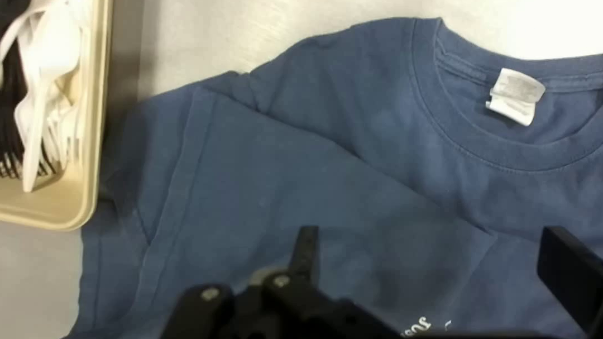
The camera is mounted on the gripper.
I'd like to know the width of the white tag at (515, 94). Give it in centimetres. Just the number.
3.3
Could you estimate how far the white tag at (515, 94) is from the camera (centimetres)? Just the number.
29.1
